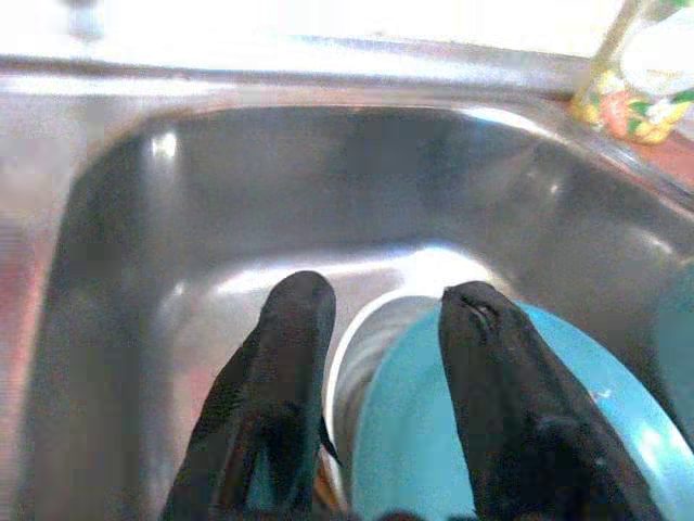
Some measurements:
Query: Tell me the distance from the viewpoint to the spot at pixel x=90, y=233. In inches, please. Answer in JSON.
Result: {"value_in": 7.4}
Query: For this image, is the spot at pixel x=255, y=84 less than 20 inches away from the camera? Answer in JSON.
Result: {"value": true}
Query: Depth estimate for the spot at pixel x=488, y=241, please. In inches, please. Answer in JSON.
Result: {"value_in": 15.3}
